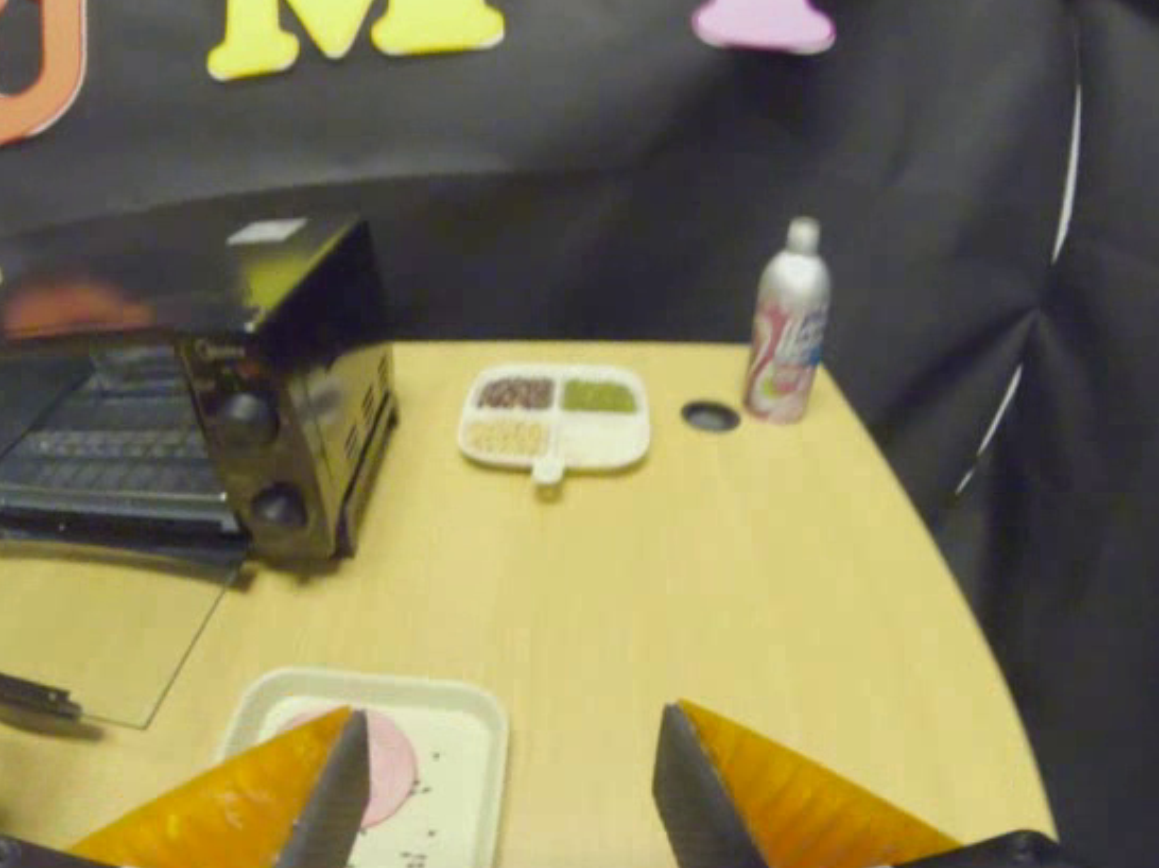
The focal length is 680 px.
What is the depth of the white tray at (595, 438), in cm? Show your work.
Real size ≈ 15.6 cm
Edges: (459, 424), (648, 424)
Size in pixels = 648 - 459 = 189 px
Depth = focal length · real size / size in pixels = 680 · 15.6 / 189 = 56.1 cm
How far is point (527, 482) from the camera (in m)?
0.507
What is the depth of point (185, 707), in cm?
33.8
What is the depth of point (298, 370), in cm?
36.5
